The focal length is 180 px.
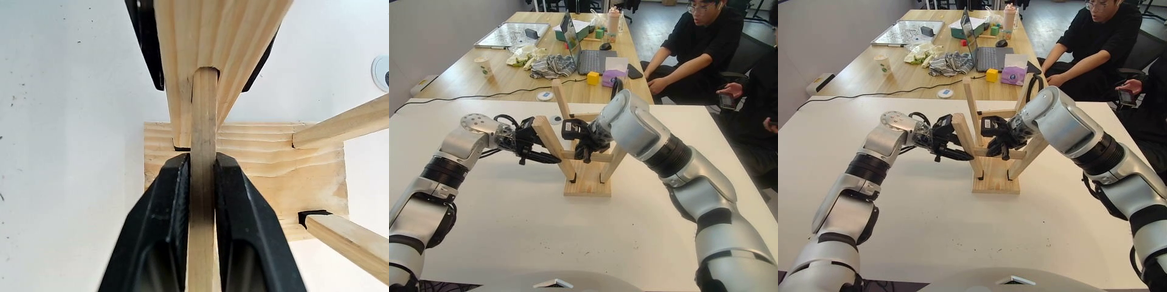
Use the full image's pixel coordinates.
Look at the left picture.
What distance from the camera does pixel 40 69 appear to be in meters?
0.197

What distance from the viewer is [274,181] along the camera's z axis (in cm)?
20.2

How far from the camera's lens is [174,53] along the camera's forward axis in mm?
78

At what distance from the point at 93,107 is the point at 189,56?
16.3 cm

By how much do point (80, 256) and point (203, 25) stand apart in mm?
236

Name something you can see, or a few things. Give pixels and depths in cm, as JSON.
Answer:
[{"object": "thin crossbar", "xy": [204, 109], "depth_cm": 9.1}]

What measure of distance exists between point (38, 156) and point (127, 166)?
0.304 feet

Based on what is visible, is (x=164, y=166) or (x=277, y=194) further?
(x=277, y=194)

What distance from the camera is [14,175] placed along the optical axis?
0.190 m

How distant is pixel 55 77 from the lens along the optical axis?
19.9cm

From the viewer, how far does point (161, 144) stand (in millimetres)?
202

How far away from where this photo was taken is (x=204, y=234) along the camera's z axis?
3.34 inches

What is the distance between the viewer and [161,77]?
3.79 inches

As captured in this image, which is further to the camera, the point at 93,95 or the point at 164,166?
the point at 93,95

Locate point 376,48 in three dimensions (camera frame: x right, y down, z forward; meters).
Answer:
(0.248, -0.143, 0.249)

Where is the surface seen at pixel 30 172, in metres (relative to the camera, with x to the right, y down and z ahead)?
(-0.175, 0.022, 0.192)

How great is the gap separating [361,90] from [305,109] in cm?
9.1
